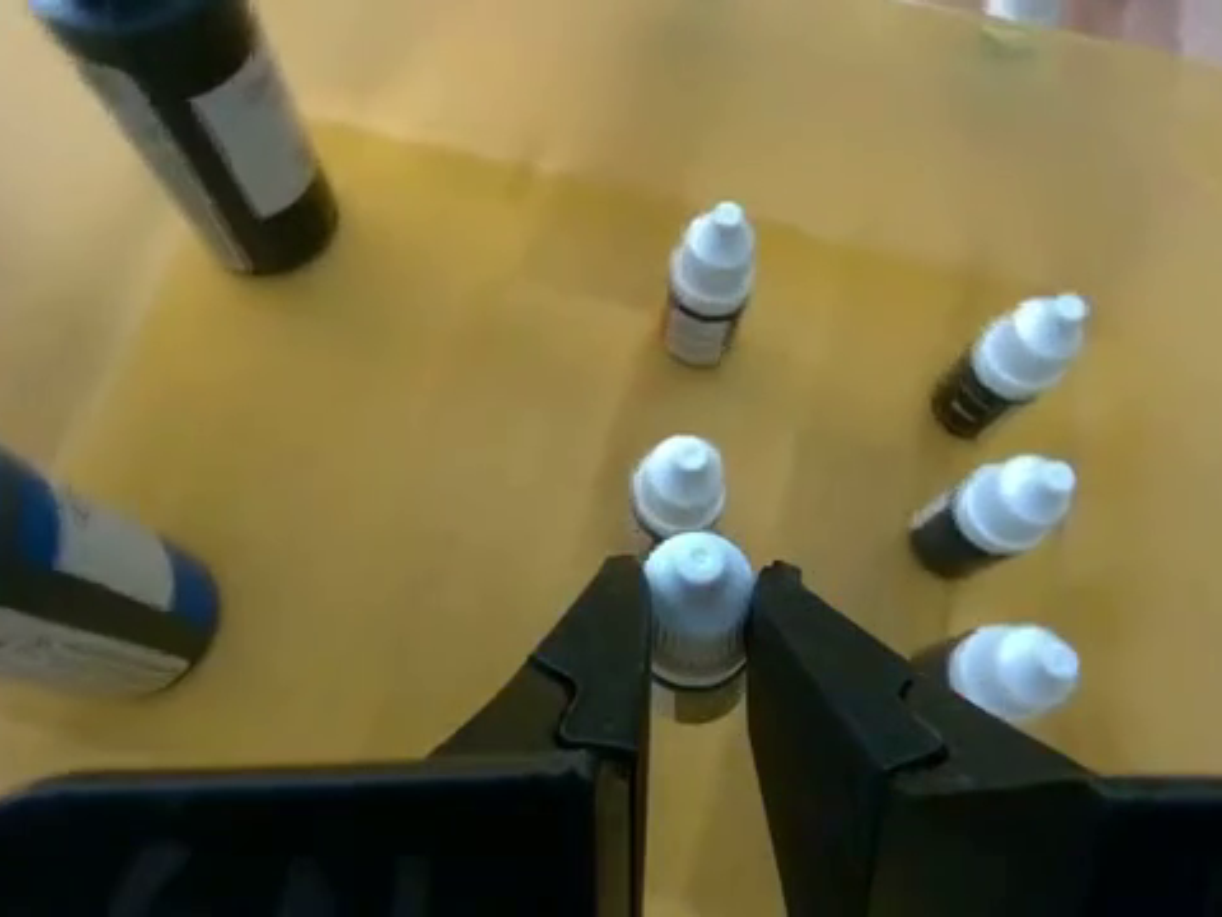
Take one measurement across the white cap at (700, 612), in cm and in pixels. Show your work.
Real size: about 1.9 cm
Opposite edges: (700, 533), (700, 686)
Size in the image = 686 - 533 = 153 px
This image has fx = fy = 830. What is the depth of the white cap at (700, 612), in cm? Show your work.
Distance = focal length * real size / size in the image = 830 * 1.9 / 153 = 10.3 cm
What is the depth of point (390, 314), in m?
0.218
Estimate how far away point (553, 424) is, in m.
0.209
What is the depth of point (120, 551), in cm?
14.9
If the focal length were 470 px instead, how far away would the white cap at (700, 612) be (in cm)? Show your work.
Distance = focal length * real size / size in the image = 470 * 1.9 / 153 = 5.8 cm
